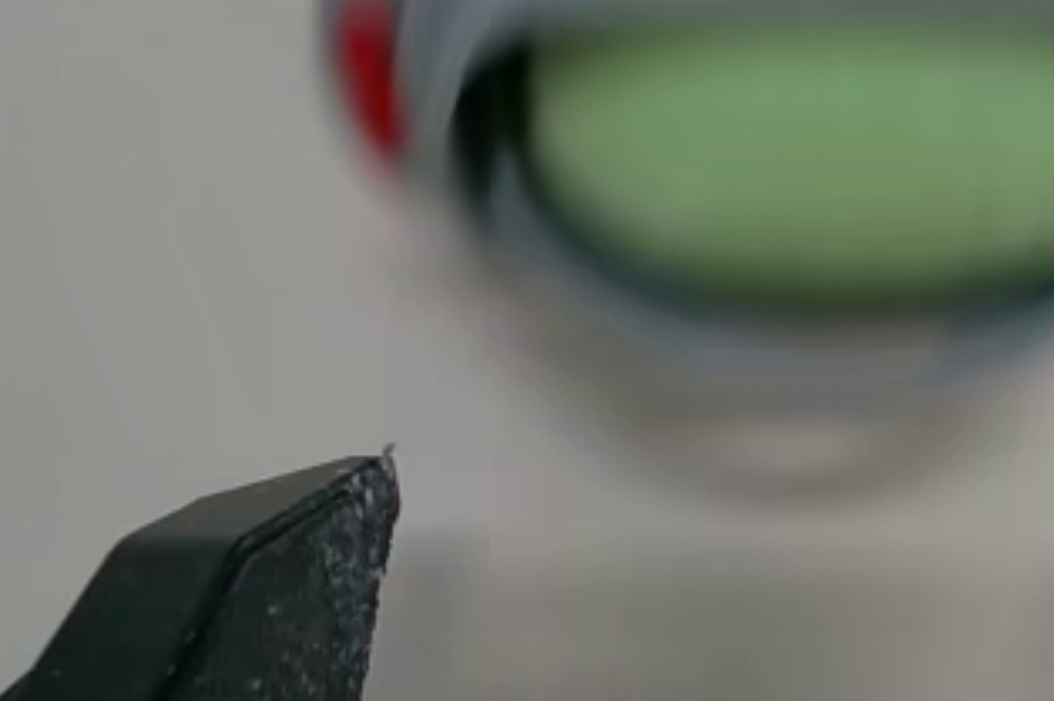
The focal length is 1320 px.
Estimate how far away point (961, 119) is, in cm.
9.4
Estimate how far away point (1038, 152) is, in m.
0.095
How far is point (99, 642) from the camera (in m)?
0.067
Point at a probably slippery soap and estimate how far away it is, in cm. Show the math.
Pixel: (813, 155)
Edge pixels: (846, 24), (849, 302)
Span in pixels = √((849 - 846)² + (302 - 24)²) = 278 px
True span ≈ 2.1 cm
Distance = focal length × true span / span in pixels = 1320 × 2.1 / 278 = 10.0 cm
